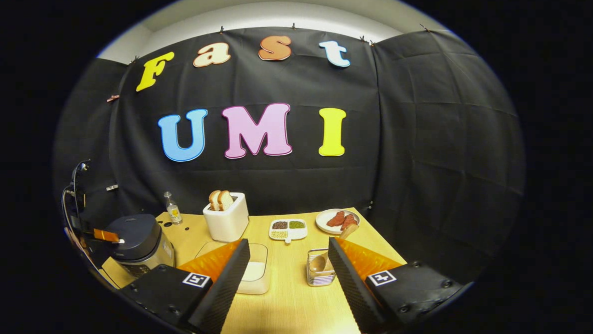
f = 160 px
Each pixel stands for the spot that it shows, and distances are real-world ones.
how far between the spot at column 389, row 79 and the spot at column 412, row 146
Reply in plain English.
approx 53.4 centimeters

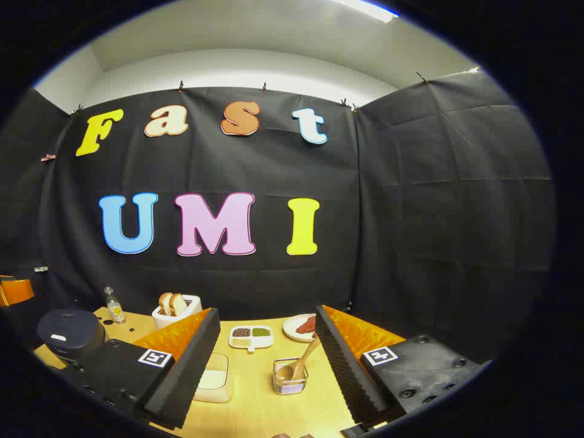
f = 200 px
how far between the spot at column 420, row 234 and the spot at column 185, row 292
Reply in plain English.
approx 111.8 centimeters

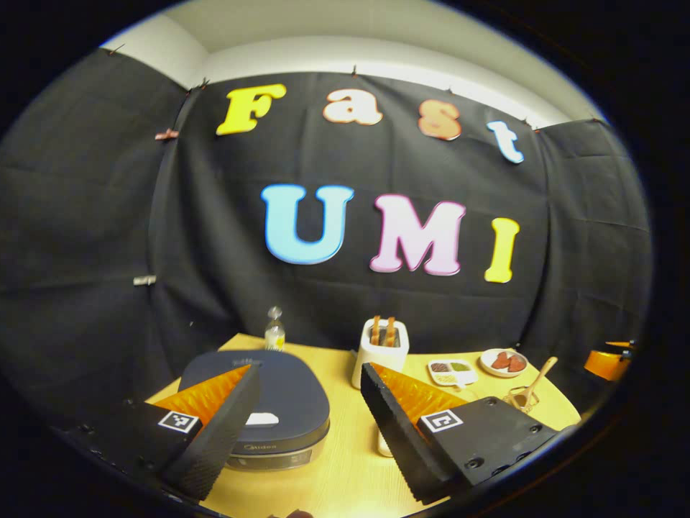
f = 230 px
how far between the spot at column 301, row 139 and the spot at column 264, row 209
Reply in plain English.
approx 35.2 centimeters

